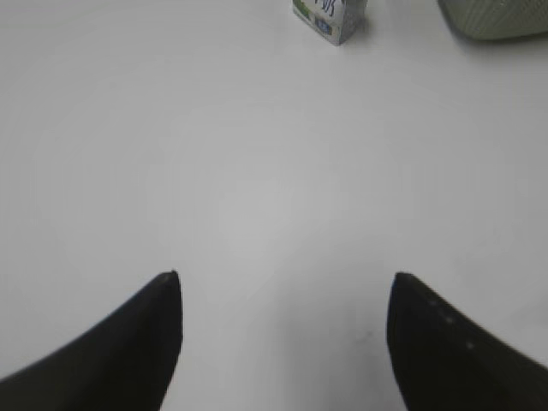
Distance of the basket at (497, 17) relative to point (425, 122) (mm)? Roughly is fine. About 105 mm.
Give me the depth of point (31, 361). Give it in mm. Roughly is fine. About 365 mm.
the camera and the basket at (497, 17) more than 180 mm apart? Yes.
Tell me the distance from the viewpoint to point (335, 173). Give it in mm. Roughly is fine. About 386 mm.
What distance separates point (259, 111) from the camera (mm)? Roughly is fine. About 406 mm.
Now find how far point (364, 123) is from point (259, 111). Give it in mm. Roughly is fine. About 100 mm.
